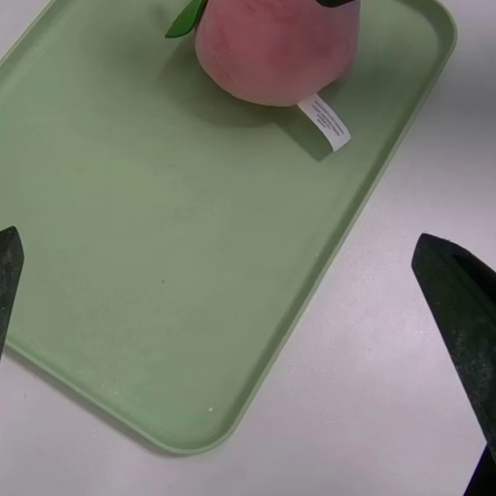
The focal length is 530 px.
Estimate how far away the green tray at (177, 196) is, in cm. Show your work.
Physical span ≈ 27.1 cm
Edges: (19, 41), (336, 249)
Span in pixels = √((336 − 19)² + (249 − 41)²) = 379 px
Distance from the camera = focal length × physical span / span in pixels = 530 × 27.1 / 379 = 37.9 cm
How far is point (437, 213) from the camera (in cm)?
36.4
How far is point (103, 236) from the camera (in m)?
0.352
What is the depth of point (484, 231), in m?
0.361
